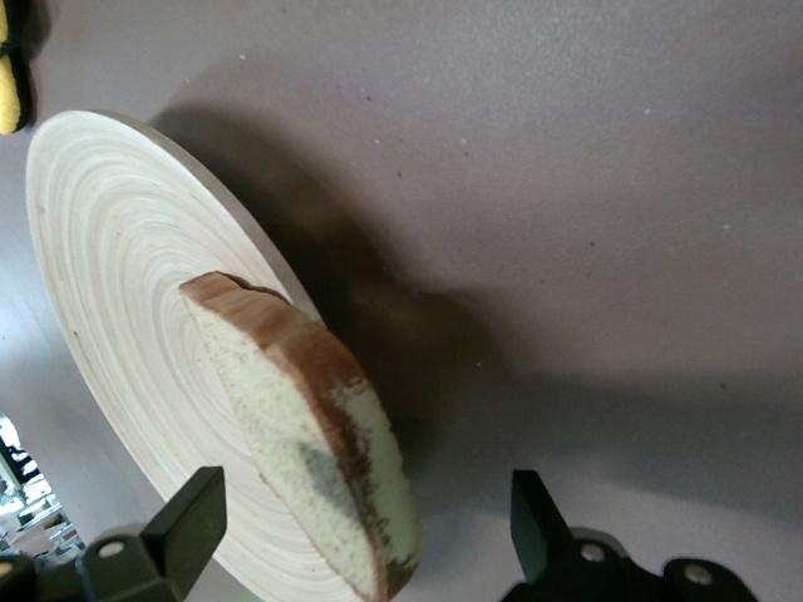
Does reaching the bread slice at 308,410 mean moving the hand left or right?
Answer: Looks like left.
